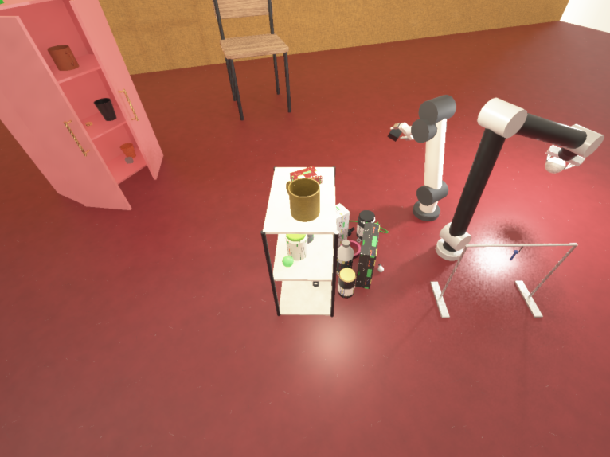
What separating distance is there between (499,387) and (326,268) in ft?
2.207

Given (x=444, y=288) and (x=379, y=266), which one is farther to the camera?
(x=379, y=266)

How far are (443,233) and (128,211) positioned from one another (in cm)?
158.2

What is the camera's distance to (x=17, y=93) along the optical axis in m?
1.241

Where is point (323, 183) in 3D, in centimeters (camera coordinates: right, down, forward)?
(6.2, -14.8, 100.1)

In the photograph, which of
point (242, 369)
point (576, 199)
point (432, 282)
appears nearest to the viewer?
point (242, 369)

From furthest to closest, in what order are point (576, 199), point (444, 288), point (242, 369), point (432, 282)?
point (576, 199) > point (432, 282) > point (444, 288) > point (242, 369)

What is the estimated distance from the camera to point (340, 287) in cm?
119.1

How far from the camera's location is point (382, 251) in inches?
54.68

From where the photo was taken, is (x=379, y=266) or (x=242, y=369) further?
(x=379, y=266)

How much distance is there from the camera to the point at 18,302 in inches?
50.12

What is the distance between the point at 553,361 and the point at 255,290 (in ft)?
3.594

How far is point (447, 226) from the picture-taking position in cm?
129.7

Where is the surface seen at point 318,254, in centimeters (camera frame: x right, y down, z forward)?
(5.0, 9.2, 108.7)

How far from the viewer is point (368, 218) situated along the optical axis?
1.350m

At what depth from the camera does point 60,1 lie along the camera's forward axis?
1.517 m

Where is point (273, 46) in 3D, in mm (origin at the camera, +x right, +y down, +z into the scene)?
(-218, -1267, 2119)

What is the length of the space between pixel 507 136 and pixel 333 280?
2.252 feet

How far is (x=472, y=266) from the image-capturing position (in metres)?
1.314

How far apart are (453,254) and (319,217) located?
75.7 centimetres

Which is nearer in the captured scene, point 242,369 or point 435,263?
point 242,369

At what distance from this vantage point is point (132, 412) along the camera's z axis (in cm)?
97.3

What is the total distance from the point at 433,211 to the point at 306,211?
0.920 m
